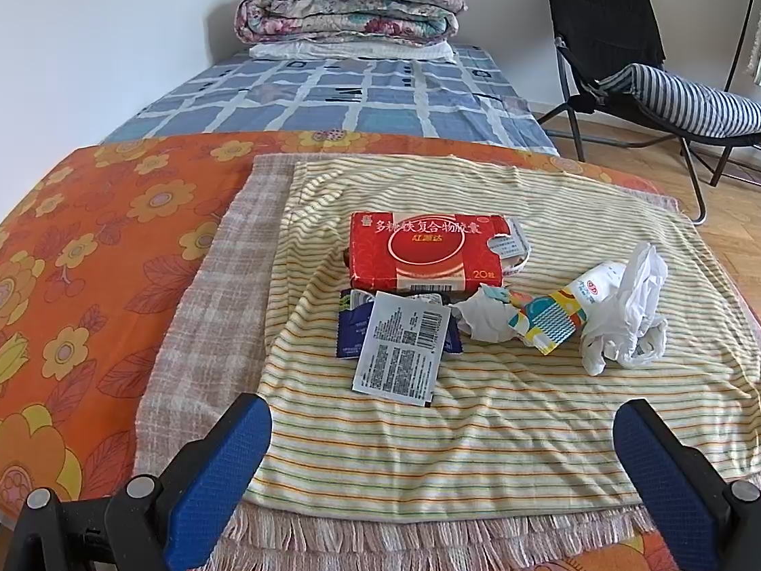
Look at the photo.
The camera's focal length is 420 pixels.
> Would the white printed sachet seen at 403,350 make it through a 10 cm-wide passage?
yes
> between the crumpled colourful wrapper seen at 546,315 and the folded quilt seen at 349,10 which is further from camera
the folded quilt
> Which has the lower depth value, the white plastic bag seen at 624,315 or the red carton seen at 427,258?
the white plastic bag
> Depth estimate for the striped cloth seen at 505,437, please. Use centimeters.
27.8 cm
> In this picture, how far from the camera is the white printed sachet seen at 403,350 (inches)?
12.0 in
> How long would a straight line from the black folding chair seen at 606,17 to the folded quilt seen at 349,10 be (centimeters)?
101.6 cm
